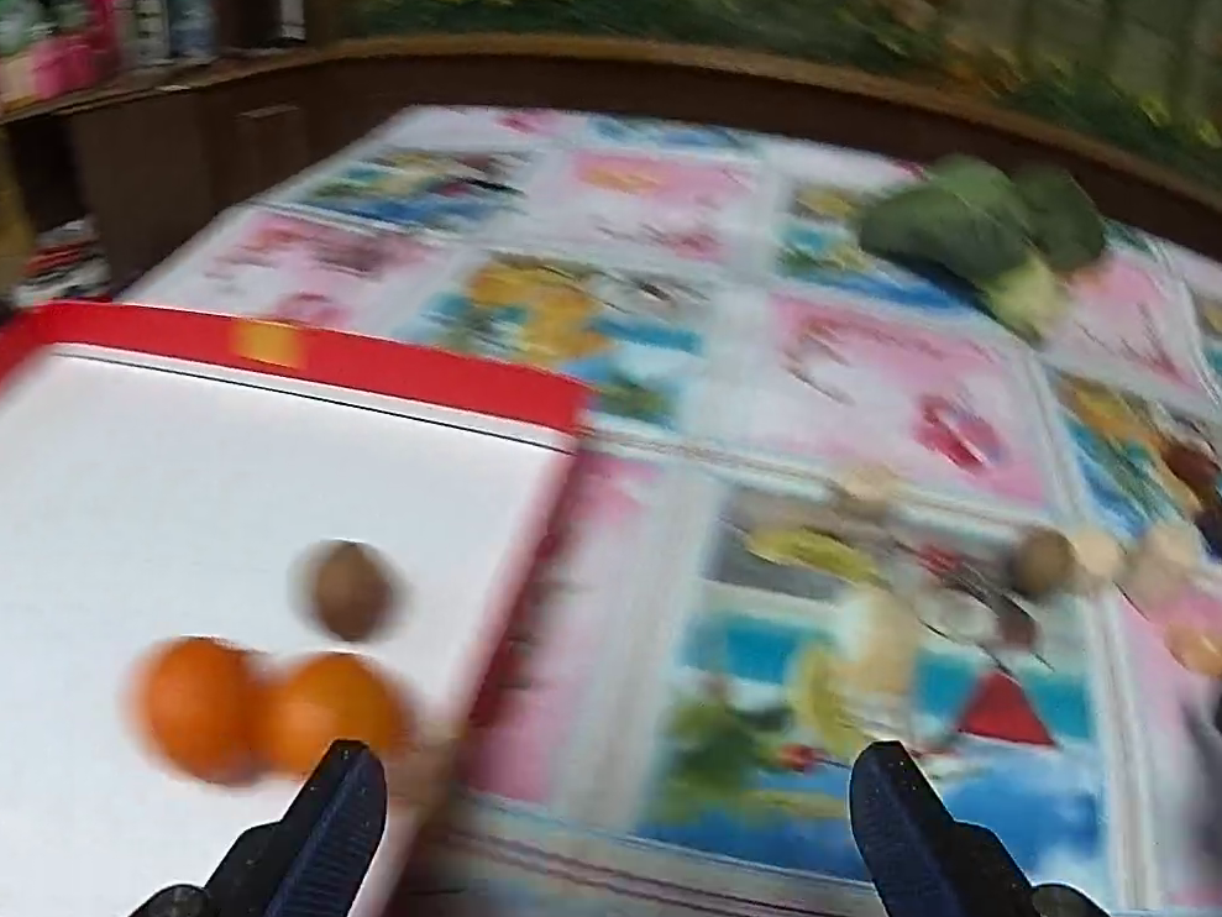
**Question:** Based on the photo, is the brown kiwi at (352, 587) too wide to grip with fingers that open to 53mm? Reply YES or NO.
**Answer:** NO

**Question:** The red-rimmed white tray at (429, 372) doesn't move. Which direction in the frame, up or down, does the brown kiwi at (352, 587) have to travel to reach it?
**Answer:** up

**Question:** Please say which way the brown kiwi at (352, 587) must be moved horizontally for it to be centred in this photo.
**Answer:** right

